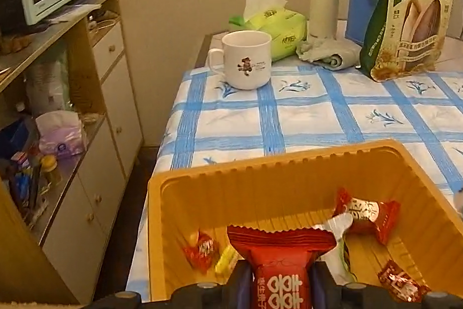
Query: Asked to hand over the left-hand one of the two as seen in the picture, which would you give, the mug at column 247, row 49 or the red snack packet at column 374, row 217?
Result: the mug
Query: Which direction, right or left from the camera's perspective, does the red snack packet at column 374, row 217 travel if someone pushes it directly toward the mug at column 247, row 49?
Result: left
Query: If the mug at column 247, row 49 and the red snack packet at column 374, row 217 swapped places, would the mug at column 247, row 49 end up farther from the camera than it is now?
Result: no
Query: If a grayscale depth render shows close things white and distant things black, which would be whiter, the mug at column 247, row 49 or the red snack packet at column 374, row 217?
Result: the red snack packet
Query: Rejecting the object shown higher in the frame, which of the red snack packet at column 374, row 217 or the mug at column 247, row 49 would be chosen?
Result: the red snack packet
